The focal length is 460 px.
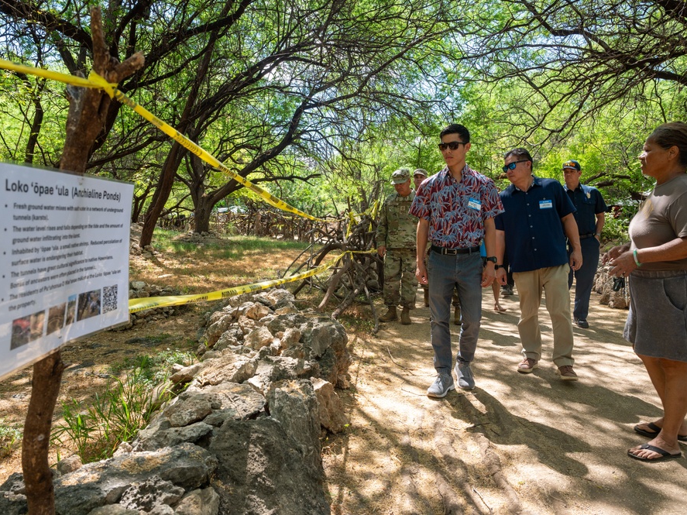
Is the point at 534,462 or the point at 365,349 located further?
the point at 365,349

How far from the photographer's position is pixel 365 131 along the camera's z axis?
840 cm

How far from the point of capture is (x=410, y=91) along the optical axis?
7.61 meters

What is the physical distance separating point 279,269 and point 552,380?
763 centimetres

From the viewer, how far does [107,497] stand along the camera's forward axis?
160cm

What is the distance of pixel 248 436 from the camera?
211 cm

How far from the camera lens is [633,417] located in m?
3.25

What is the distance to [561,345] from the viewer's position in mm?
3874

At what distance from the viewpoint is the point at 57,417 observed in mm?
3220

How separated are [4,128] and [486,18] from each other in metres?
12.0

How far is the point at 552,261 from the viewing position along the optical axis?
12.4ft

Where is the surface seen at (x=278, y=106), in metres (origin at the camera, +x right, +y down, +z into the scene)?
(-1.49, -3.47, 10.48)

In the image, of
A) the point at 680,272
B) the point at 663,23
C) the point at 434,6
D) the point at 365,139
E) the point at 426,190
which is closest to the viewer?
the point at 680,272

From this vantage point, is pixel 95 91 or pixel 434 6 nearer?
pixel 95 91

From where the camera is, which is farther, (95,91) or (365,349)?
(365,349)

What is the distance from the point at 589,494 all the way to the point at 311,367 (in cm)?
182

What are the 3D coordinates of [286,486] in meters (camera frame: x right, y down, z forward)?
(-0.25, 1.03, 2.05)

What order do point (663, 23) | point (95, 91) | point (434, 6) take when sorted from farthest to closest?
point (434, 6) > point (663, 23) > point (95, 91)

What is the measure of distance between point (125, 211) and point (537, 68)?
5.63 metres

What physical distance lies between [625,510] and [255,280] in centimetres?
713

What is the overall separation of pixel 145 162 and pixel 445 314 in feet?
45.7

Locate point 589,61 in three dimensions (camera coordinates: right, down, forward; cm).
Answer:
(279, -222, 517)

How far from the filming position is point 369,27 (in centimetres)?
686
